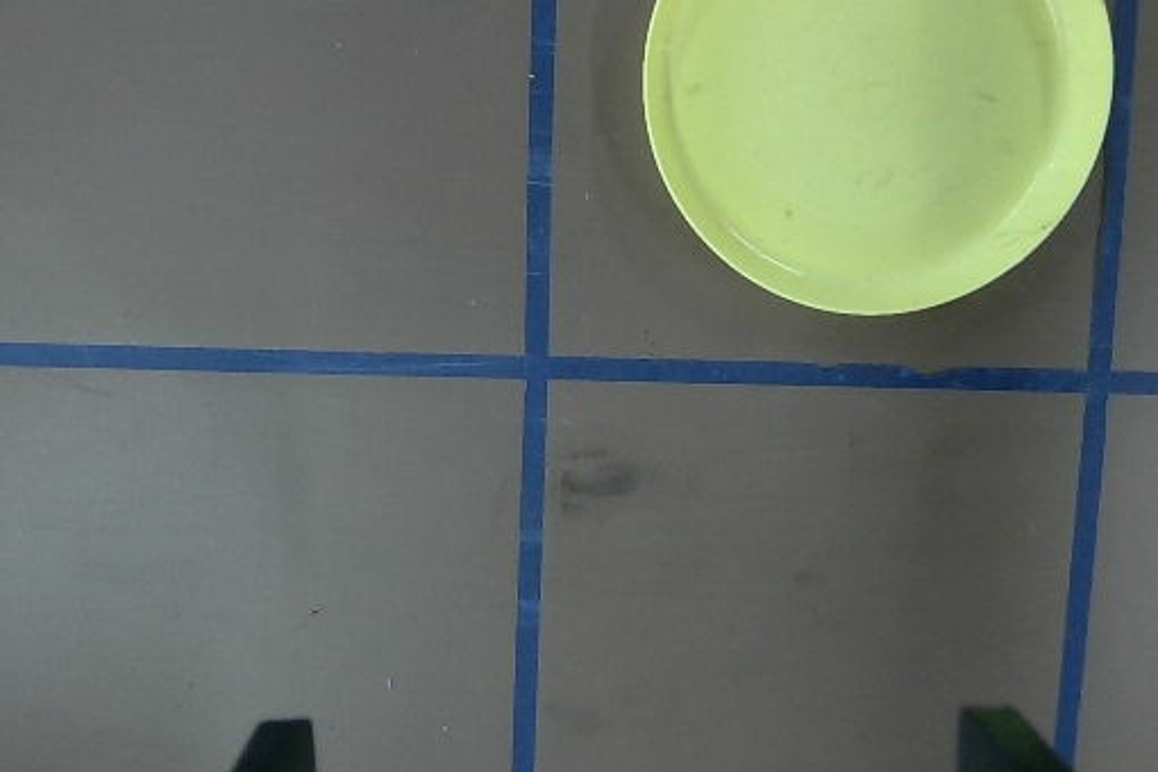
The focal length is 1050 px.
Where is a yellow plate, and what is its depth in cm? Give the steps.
Location: (877, 71)
Edges: (643, 76), (1113, 76)
Apparent size = 1113 - 643 = 470 px
Physical size ≈ 18.4 cm
Distance = focal length · physical size / apparent size = 1050 · 18.4 / 470 = 41.1 cm
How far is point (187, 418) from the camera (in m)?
0.444
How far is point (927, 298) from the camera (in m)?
0.423
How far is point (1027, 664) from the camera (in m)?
0.456
